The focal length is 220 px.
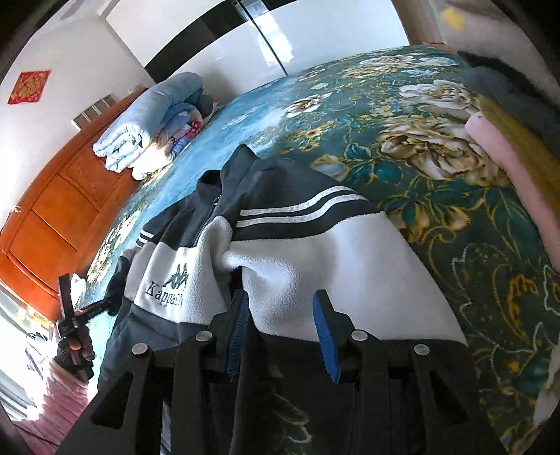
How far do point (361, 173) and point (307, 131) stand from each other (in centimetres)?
23.0

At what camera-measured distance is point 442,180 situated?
189 mm

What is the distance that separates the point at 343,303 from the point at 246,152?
1.018ft

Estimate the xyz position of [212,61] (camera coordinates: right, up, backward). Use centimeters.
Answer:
(-54.1, 145.0, -123.0)

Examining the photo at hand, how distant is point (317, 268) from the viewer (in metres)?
0.18

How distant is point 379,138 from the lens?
0.29 meters

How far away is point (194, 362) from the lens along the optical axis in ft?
0.20

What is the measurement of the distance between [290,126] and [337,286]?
45.8cm

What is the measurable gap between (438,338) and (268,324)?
5.11 inches

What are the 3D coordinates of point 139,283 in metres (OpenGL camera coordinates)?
(-0.267, -0.083, -0.341)

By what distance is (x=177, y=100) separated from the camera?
0.96 metres

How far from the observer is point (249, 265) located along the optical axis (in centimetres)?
19.9

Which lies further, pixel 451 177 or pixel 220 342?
pixel 451 177

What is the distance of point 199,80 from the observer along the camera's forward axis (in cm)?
110.6

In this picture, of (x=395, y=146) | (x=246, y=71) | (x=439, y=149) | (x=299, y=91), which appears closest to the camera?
(x=439, y=149)

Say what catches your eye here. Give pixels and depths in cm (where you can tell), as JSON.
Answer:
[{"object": "Kappa logo", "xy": [168, 291], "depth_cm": 29.9}, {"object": "zip collar", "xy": [224, 182], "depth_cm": 37.0}, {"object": "red paper square", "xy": [30, 88]}, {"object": "orange wooden headboard", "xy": [60, 210]}, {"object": "teal floral bedspread", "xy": [438, 196], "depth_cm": 18.2}]

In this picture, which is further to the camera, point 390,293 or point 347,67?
point 347,67

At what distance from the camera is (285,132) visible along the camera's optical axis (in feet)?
1.56
